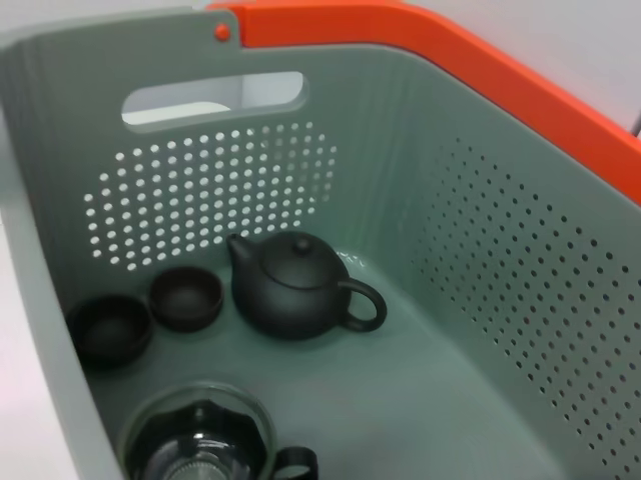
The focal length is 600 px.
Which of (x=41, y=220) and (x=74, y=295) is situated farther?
(x=74, y=295)

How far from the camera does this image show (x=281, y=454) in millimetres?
333

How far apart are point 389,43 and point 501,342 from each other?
20.5 cm

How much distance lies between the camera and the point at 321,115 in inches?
15.86

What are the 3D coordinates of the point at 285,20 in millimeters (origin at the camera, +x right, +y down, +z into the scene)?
(-23, -129, 351)

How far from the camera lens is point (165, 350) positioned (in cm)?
39.0

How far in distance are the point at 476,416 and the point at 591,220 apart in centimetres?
15.0

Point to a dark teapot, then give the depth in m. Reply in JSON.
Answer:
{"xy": [295, 290], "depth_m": 0.379}

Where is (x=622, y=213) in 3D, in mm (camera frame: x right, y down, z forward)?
(146, -15, 303)

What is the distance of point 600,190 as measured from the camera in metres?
0.31

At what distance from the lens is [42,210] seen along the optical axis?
322mm

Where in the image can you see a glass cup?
(201,440)

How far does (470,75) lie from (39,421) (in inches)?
12.48

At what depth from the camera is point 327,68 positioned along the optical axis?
1.250 feet

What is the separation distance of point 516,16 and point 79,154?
0.25m

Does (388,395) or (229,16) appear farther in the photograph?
(388,395)

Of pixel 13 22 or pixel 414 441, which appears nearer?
pixel 414 441

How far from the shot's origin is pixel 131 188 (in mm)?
360

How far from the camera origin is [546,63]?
1.106 ft
